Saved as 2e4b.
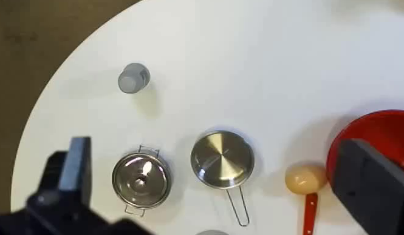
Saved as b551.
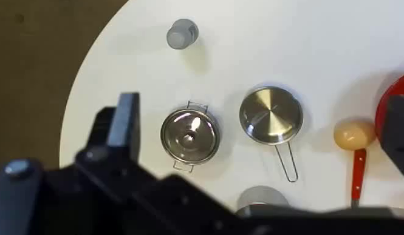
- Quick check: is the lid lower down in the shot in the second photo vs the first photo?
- no
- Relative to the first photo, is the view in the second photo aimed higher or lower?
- lower
